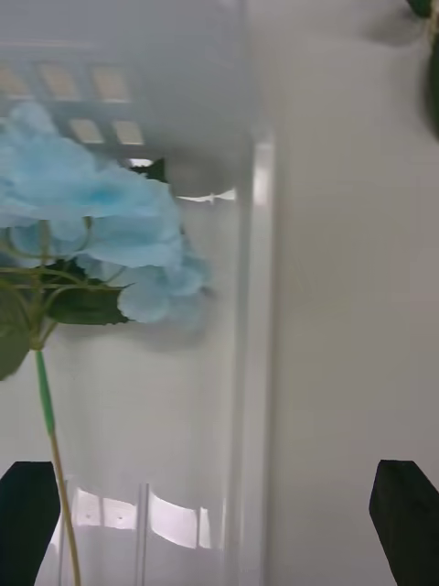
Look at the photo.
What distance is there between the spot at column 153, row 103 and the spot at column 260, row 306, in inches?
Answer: about 4.8 inches
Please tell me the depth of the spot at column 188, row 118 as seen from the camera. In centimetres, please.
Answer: about 19.9 centimetres
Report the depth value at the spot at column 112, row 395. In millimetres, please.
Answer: about 226 millimetres
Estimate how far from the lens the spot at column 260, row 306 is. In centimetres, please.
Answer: about 20.0 centimetres
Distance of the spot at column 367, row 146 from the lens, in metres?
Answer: about 0.248 metres
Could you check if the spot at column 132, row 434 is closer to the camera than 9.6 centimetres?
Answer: no
